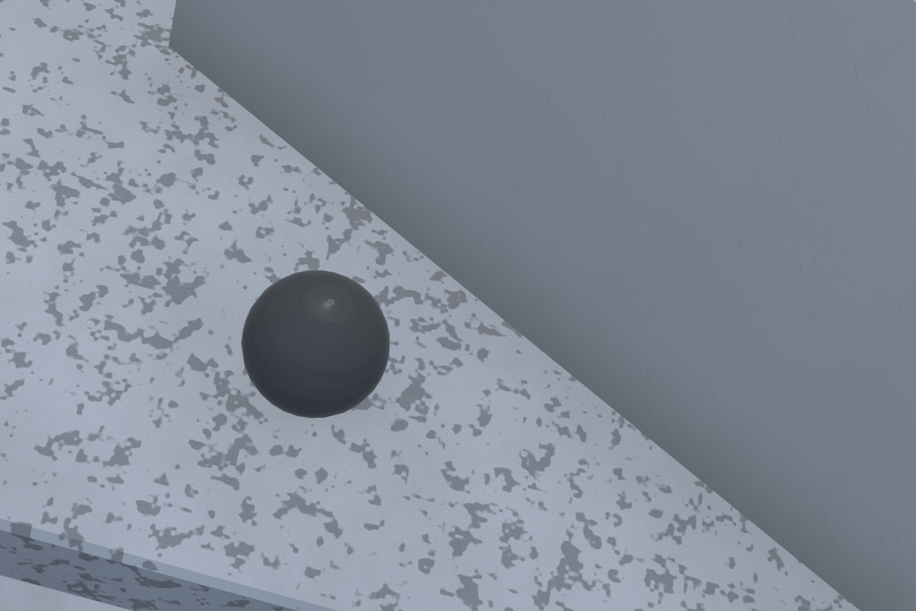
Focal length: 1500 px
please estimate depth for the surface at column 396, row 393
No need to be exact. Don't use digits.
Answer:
Four hundred twenty-six millimetres.
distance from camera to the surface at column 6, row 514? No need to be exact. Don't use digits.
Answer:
Three hundred seventy-four millimetres.
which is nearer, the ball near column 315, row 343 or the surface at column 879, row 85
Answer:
The surface at column 879, row 85.
